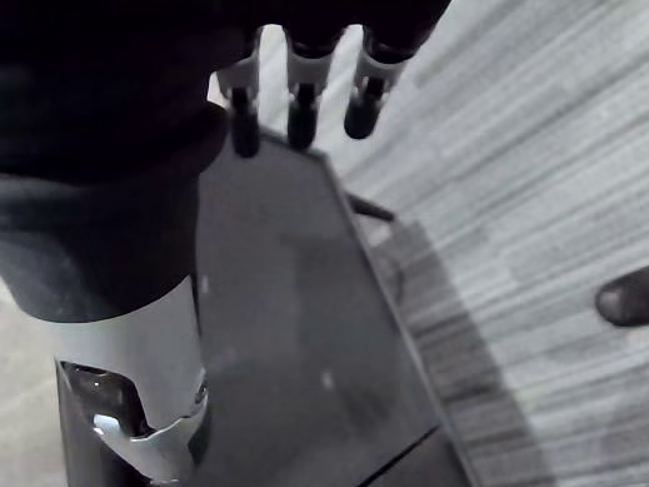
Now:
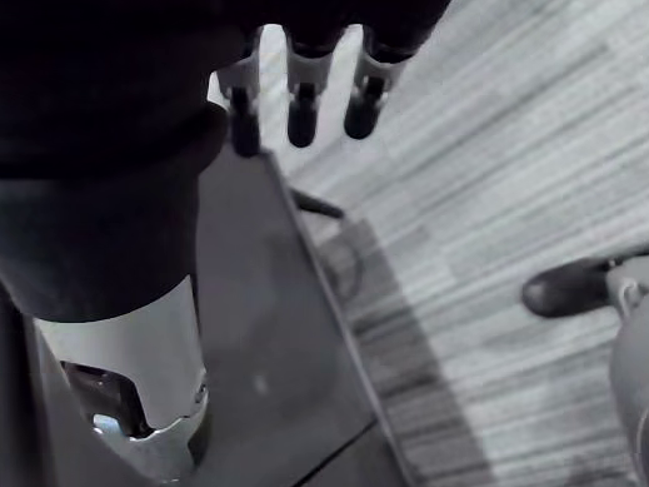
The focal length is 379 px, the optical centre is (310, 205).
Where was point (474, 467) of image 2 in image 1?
[540, 481]
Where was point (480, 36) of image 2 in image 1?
[540, 30]
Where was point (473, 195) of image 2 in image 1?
[535, 195]
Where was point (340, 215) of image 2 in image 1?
[391, 218]
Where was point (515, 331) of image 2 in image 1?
[586, 337]
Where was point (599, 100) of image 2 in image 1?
out of view
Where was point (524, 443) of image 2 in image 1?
[597, 457]
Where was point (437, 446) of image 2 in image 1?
[499, 457]
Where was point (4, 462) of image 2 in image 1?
hidden
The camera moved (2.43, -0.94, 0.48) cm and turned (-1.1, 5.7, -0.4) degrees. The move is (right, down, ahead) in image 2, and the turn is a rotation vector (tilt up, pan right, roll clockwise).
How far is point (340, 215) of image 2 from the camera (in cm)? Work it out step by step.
Match in image 1: (391, 218)
Lens distortion: small
With the camera's turn undone = (391, 218) rotated by (1.1, -5.7, 0.4) degrees = (352, 211)
Parallax in x = 352 - 340 = 12 px
Pixels from centre = 352 - 310 = 42 px
Depth = (focal length * move right - pixels from centre * move ahead) / parallax = (379 * 2.43 - 42 * 0.48) / 12 = (920.97 - 20.16) / 12 = 900.81 / 12 = 75.1 cm
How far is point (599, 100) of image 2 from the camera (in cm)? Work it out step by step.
Match in image 1: out of view, so can't triangulate
Estimated depth ~ 53.2 cm
